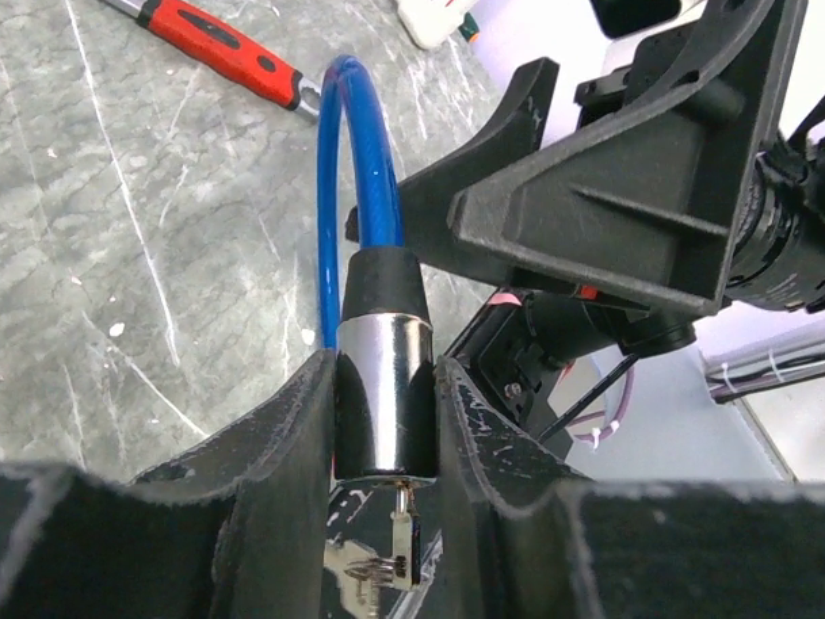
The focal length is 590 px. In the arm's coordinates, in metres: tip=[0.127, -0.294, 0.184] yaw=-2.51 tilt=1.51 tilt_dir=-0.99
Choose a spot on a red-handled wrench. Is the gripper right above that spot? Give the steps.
Red-handled wrench: pixel (190, 29)
Spot straight below the gripper: (390, 366)
Offset right in the picture ≈ -0.055 m
Offset up in the picture ≈ 0.267 m
Picture right, in the arm's axes = (cos(yaw), sin(yaw)) = (cos(-2.51), sin(-2.51)) = (-0.807, -0.590)
Picture up, in the arm's axes = (-sin(yaw), cos(yaw)) = (0.590, -0.807)
Move = offset right * picture right + offset up * picture up = -0.055 * (-0.807, -0.590) + 0.267 * (0.590, -0.807) = (0.202, -0.183) m
Target = tip + move = (0.127, -0.294) + (0.202, -0.183) = (0.329, -0.477) m
Length of the move = sqrt(0.202^2 + (-0.183)^2) = 0.273 m
Lined up (within 0.02 m)? 0.273 >= 0.02, so no
